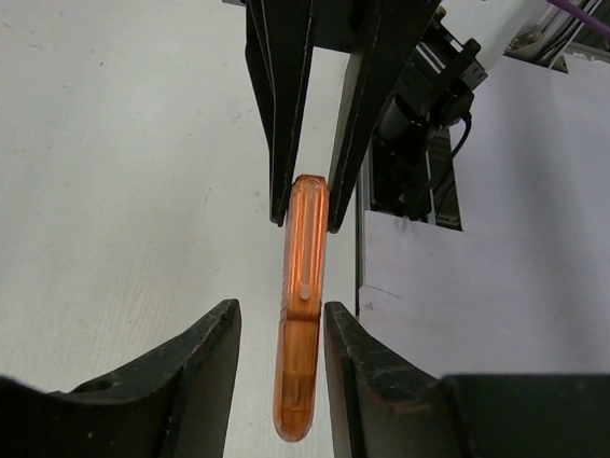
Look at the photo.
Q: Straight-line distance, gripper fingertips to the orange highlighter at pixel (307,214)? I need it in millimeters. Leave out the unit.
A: 36
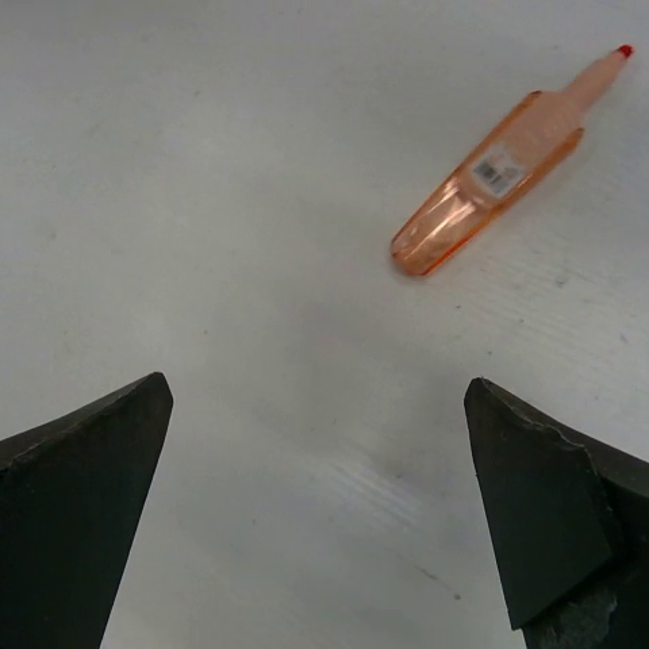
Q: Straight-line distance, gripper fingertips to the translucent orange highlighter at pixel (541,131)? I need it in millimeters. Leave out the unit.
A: 130
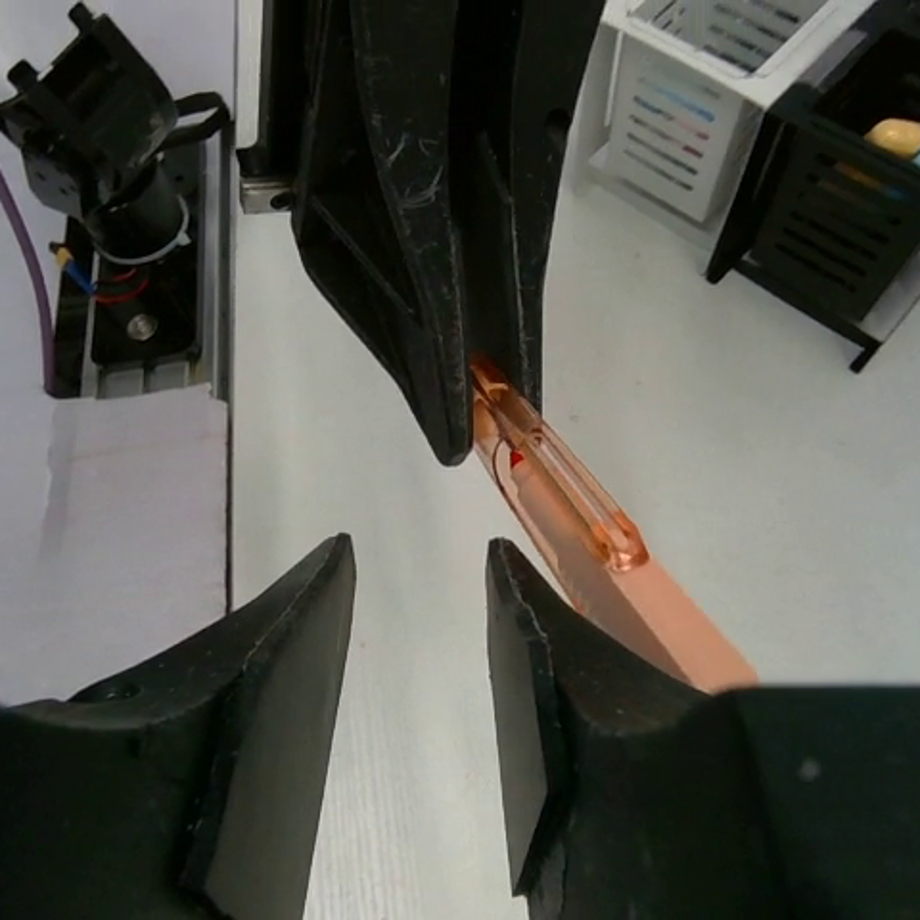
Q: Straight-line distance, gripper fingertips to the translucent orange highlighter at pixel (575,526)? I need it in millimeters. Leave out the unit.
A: 33
